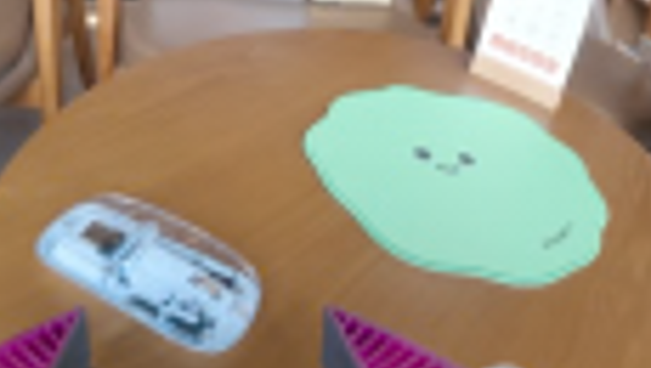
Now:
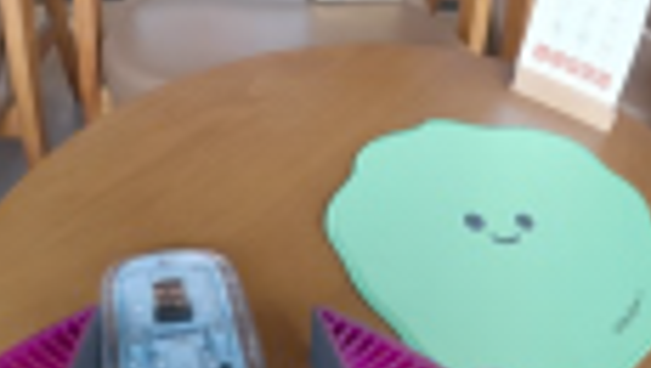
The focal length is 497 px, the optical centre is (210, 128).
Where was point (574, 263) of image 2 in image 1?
[508, 192]
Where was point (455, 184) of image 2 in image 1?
[409, 128]
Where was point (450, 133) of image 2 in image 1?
[410, 95]
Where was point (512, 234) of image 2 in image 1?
[453, 165]
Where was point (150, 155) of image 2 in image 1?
[169, 93]
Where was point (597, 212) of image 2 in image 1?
[534, 162]
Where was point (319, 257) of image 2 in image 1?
[297, 164]
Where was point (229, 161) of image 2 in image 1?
[231, 100]
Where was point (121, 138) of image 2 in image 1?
[147, 81]
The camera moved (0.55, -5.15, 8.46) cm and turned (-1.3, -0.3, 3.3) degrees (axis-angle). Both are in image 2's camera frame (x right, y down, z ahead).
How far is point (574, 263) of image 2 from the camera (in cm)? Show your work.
Match in image 1: (508, 192)
Lens distortion: too large to triangulate
Depth by eye: about 21.9 cm
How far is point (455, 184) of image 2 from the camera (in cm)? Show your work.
Match in image 1: (409, 128)
Lens distortion: too large to triangulate
Depth by eye: about 27.7 cm
